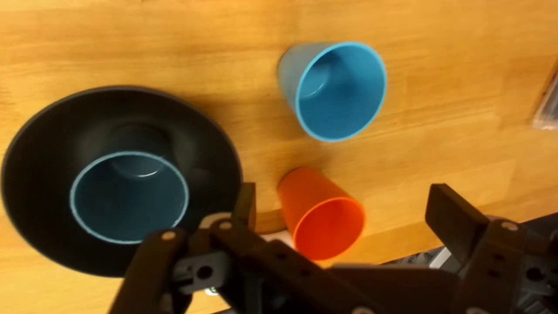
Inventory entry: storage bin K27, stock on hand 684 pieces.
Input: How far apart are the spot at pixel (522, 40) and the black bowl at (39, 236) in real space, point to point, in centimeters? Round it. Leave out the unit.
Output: 54
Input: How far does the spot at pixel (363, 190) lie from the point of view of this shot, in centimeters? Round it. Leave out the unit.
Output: 42
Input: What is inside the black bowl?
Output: A blue cup.
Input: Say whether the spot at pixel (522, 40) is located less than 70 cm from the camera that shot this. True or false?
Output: true
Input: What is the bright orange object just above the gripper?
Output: It is an orange cup.
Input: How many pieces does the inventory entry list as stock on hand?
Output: The entry lists 684 pieces on hand.
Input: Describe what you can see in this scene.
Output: A wooden surface holds a black bowl with a blue cup inside it, another blue cup and an orange cup. Dark gripper parts stick into view along the bottom edge.
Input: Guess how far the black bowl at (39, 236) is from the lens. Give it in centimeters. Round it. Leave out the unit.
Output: 25
